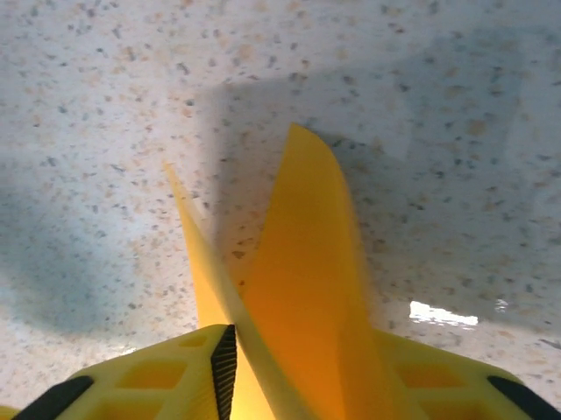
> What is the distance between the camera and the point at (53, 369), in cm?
21.3
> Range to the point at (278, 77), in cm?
9.9
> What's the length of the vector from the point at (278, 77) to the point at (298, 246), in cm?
5.2
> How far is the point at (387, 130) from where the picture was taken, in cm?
9.2
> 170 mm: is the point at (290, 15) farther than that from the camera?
no
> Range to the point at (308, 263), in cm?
11.0
